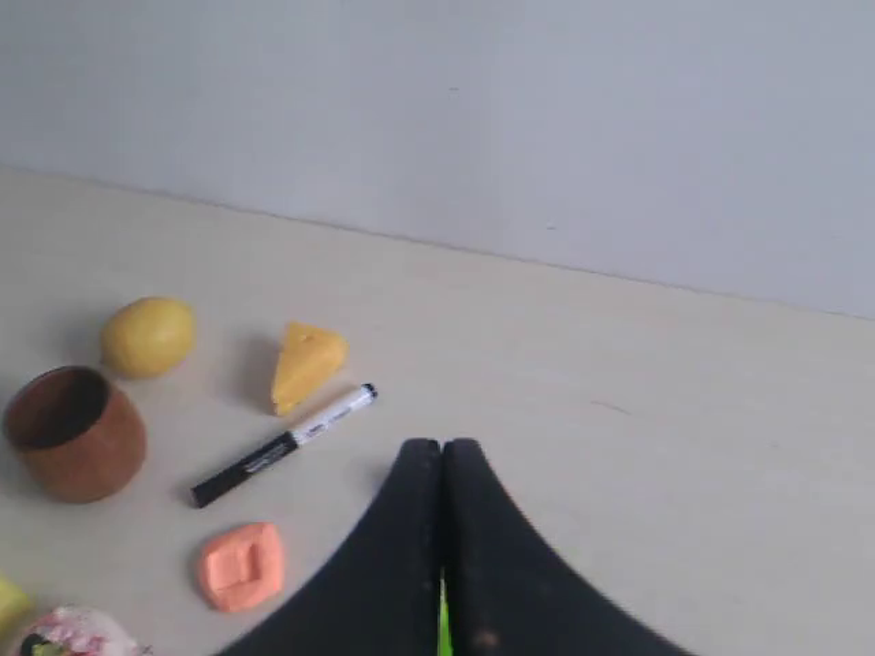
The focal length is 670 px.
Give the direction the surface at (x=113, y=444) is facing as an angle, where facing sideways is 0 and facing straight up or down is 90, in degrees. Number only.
6
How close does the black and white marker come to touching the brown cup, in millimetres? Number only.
40
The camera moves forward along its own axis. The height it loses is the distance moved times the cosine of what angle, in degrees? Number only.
40
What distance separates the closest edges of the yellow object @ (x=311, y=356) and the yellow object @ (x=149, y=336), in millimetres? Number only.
77
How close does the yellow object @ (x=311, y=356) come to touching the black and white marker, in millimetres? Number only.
20
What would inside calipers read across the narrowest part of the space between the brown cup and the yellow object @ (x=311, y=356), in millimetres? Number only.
87
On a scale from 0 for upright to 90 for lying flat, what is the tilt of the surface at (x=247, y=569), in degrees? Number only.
83
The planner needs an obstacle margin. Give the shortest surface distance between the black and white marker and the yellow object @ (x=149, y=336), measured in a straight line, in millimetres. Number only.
104
